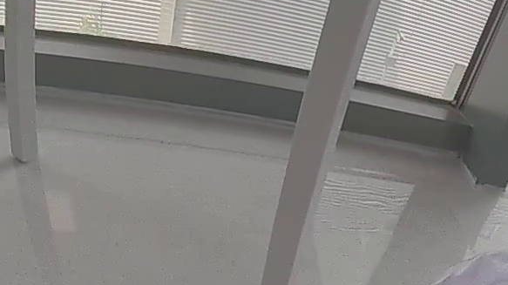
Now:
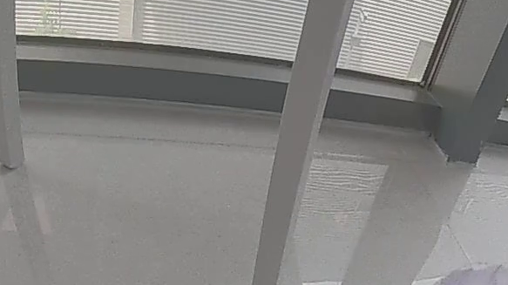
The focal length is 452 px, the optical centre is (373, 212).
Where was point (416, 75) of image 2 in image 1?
[449, 94]
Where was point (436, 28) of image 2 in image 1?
[470, 50]
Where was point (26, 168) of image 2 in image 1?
[39, 163]
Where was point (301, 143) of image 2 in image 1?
[319, 145]
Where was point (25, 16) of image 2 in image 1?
[65, 16]
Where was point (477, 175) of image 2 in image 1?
[506, 200]
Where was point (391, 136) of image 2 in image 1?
[418, 157]
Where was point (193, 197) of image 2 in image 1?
[209, 204]
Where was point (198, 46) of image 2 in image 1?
[227, 55]
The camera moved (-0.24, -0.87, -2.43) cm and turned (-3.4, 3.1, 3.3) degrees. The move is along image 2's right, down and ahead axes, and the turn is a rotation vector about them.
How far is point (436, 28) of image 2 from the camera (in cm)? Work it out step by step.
Match in image 1: (470, 50)
Lens distortion: too large to triangulate
Depth ≈ 75.6 cm
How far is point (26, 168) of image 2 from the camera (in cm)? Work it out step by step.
Match in image 1: (39, 163)
Lens distortion: too large to triangulate
Depth ≈ 46.3 cm
